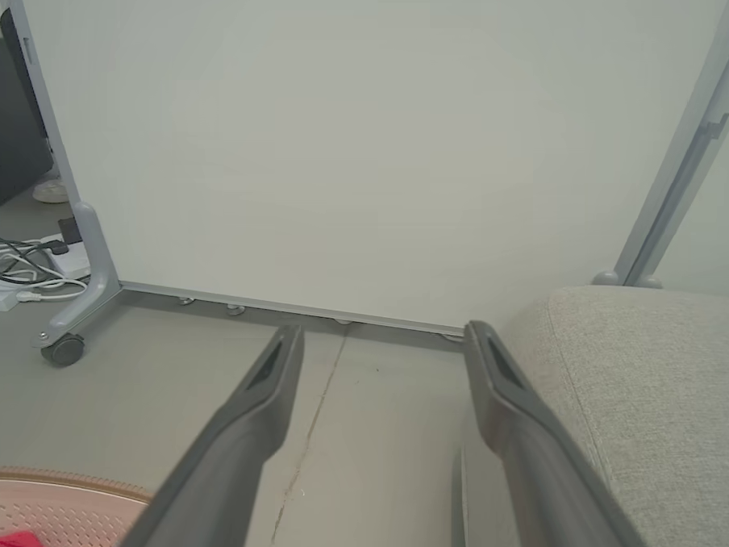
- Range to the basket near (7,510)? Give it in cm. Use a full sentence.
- Relative to the camera, the basket near (7,510) sits at a depth of 40.5 cm.
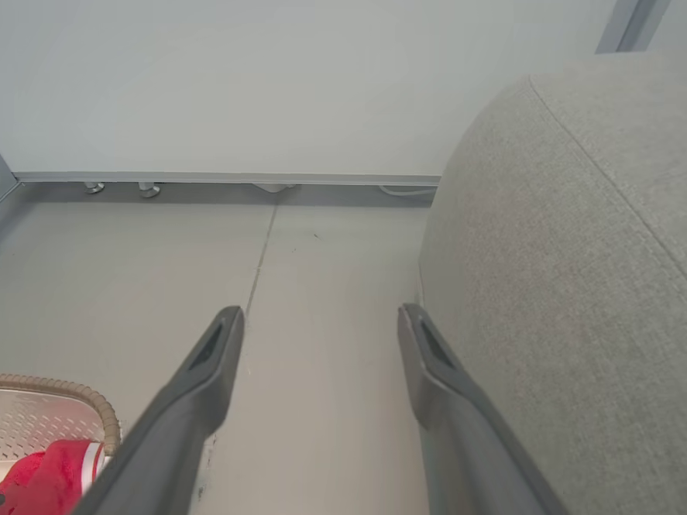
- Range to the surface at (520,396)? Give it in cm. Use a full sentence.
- Relative to the camera, the surface at (520,396) sits at a depth of 20.9 cm.
